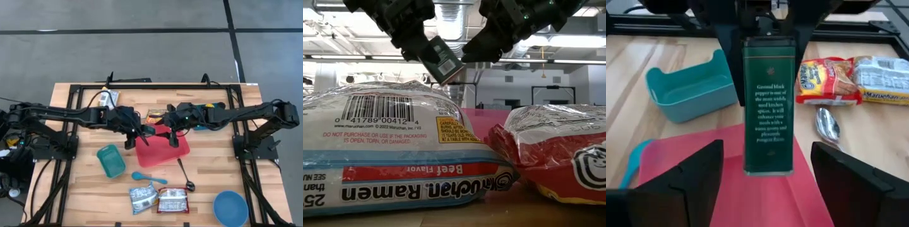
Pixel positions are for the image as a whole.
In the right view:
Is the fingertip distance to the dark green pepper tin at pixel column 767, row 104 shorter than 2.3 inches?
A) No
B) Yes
B) Yes
